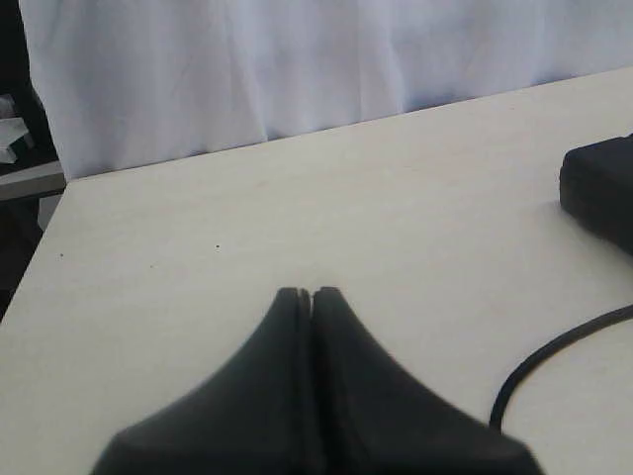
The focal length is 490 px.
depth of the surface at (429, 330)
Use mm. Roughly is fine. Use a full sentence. The image puts the surface at (429, 330) at a depth of 356 millimeters.
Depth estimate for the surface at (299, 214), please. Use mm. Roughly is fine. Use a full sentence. From the lens, the surface at (299, 214) is about 513 millimeters away.
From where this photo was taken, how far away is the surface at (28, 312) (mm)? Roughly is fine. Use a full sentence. The estimated depth of the surface at (28, 312) from the camera is 438 millimeters.
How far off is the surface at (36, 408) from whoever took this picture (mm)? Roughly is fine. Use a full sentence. The range from the camera to the surface at (36, 408) is 345 millimeters.
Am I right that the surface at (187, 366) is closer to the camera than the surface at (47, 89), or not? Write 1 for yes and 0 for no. 1
